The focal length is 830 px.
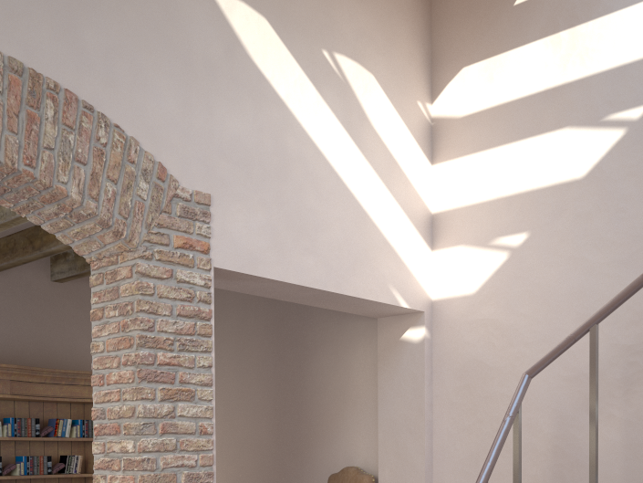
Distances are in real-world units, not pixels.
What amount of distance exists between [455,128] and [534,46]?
64 cm

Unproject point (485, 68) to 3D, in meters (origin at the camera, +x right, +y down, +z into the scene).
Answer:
(1.01, -1.01, 5.61)

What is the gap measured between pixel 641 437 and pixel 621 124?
1727mm

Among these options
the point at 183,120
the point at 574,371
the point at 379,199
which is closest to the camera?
the point at 183,120

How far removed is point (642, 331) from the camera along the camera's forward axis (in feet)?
15.0

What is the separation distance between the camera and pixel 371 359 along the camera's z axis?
5.77 metres

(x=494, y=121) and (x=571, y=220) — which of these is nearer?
(x=571, y=220)

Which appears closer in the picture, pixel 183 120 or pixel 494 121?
pixel 183 120

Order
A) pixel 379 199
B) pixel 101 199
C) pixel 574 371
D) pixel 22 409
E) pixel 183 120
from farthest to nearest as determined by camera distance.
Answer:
pixel 22 409, pixel 379 199, pixel 574 371, pixel 183 120, pixel 101 199

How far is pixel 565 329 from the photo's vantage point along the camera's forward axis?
4864mm

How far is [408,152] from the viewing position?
556 centimetres

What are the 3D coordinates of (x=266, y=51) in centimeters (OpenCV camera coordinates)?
(-28, -93, 470)

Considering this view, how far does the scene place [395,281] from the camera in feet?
17.2

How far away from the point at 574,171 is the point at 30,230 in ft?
11.8

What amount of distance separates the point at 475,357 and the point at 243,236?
1.78 metres

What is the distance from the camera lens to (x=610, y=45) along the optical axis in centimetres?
508

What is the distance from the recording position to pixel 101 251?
13.0 feet

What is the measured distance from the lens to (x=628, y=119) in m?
4.90

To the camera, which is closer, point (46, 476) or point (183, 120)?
point (183, 120)

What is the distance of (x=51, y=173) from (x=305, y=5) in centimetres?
200

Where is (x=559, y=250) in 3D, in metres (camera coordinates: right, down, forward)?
(1.39, 0.06, 5.00)

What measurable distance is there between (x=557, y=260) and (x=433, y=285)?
865 mm

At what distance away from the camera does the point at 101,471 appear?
378cm
